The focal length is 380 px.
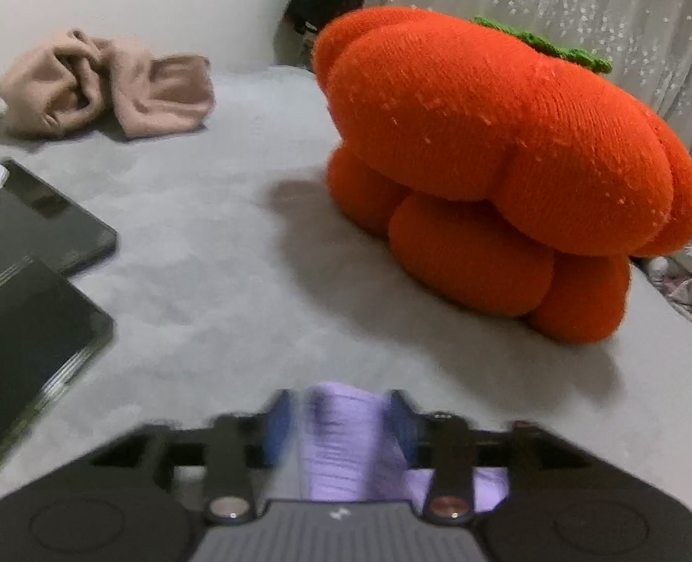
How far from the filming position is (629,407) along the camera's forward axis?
0.258m

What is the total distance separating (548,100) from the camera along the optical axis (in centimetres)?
16.7

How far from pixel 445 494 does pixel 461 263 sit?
0.736ft

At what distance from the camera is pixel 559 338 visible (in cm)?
29.7

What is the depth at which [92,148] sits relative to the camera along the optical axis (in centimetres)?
34.5

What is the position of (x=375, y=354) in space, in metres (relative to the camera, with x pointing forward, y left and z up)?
(0.220, -0.017, -0.043)

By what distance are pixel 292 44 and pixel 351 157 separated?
239.7 cm

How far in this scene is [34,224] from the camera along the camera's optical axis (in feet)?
0.663

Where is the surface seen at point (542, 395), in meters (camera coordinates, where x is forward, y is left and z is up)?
(0.235, -0.143, -0.081)

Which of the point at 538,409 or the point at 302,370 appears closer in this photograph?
the point at 302,370

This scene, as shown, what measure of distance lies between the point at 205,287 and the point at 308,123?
0.532m

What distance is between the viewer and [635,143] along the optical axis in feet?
0.495

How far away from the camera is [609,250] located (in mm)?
191

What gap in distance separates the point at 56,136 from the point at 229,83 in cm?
64.3

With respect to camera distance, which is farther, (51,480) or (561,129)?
(561,129)

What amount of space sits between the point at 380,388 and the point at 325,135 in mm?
523

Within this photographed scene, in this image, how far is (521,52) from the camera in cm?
18.7

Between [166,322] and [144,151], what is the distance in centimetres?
28.5

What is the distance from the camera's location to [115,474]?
0.204ft

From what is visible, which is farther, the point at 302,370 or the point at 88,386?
the point at 302,370

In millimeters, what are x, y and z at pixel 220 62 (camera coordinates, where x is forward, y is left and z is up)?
(1836, 724, 1292)

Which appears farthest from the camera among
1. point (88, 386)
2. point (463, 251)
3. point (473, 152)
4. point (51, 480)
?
point (463, 251)

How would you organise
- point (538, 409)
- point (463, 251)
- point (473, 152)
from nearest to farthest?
point (473, 152), point (538, 409), point (463, 251)
